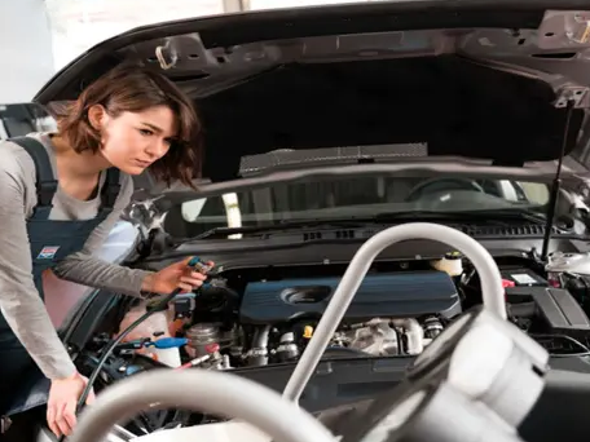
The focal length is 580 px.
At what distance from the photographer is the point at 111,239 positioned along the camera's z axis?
302 cm

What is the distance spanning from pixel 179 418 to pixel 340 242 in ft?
2.74

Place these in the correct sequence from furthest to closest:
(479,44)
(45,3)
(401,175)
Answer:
(45,3), (401,175), (479,44)

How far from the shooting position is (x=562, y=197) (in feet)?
7.07

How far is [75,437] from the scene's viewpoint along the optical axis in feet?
1.93

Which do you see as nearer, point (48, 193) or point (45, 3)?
point (48, 193)

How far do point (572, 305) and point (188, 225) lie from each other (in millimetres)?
1393

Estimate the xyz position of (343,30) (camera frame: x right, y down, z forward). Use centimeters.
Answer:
(11, -44, 134)

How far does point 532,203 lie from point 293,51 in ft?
4.00

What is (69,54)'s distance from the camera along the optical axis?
16.7 feet

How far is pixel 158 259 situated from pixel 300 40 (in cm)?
92

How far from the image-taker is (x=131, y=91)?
3.97 ft

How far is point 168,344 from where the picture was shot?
4.64ft

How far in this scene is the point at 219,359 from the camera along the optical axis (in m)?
1.45

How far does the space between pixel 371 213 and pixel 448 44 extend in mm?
786

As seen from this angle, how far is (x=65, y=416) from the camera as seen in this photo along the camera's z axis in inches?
45.0

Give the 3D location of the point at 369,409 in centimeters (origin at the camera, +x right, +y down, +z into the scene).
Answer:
(9, 24, 73)

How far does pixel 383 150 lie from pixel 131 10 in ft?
13.5

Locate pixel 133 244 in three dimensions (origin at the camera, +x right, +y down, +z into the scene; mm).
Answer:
(-572, 85, 2092)

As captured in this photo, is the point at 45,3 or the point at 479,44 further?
the point at 45,3

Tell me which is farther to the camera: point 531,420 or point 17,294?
point 17,294

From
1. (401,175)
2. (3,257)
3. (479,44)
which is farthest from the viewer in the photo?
(401,175)

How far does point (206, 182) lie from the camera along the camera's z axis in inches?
78.1
